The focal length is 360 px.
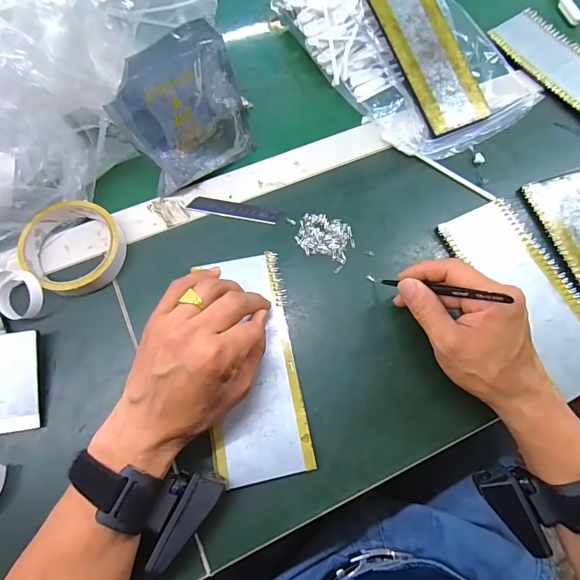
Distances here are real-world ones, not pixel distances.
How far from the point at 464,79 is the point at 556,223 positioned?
0.200 metres

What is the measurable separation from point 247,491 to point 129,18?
0.379 m

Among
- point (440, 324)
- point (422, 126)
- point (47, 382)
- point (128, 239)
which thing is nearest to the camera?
point (440, 324)

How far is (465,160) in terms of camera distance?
406mm

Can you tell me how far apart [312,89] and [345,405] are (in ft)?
1.221

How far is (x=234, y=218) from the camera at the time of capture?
0.375 metres

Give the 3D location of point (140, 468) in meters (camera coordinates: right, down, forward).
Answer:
(-0.102, 0.122, 0.245)

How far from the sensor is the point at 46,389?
322 mm

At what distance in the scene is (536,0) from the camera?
498mm

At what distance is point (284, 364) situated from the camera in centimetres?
32.8

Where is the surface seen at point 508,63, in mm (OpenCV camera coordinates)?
(271, -281, 444)

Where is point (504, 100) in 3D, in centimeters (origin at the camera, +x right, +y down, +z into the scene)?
(25.8, -22.7, 43.1)

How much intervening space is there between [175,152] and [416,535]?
0.512 meters

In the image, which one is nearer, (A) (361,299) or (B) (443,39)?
(A) (361,299)

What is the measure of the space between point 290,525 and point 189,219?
0.299 meters

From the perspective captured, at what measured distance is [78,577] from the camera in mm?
228

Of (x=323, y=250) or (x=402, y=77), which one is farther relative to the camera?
(x=402, y=77)

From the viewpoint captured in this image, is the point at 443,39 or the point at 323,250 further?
the point at 443,39

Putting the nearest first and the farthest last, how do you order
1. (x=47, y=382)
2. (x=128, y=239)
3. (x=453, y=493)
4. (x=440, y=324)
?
1. (x=440, y=324)
2. (x=47, y=382)
3. (x=128, y=239)
4. (x=453, y=493)

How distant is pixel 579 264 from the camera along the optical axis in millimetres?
364

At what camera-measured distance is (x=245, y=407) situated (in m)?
0.315

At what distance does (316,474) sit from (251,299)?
15.8 cm

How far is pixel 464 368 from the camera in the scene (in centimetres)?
27.8
